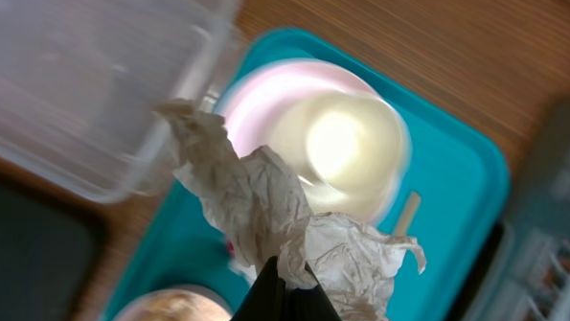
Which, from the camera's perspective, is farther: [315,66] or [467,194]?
[467,194]

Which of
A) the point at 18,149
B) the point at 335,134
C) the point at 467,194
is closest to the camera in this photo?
the point at 335,134

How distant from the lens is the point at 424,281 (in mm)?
328

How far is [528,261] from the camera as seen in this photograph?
27.1cm

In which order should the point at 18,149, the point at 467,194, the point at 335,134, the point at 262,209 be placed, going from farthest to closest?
the point at 467,194, the point at 18,149, the point at 335,134, the point at 262,209

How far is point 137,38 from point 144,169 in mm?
128

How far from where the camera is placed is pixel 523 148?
0.336 meters

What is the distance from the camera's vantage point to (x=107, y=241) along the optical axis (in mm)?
304

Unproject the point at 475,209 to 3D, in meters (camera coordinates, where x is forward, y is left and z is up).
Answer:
(0.325, -0.202, -0.052)

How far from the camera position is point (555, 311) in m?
0.235

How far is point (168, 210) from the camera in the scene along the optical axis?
1.004ft

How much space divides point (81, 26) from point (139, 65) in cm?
6.5

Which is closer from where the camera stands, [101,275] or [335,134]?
[335,134]

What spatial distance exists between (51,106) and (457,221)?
0.428m

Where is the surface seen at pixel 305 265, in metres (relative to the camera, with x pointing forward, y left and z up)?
(0.085, -0.006, -0.029)

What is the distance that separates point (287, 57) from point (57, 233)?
28.3cm

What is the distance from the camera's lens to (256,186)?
11.6 centimetres

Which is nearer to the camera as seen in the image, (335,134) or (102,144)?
(335,134)

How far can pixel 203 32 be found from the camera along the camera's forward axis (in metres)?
0.309

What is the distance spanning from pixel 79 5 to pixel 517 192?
1.554 ft

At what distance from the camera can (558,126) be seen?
0.307 metres

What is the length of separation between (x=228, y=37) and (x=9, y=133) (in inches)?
8.94

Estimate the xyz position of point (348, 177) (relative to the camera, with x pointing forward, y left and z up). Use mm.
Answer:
(242, -49, -13)
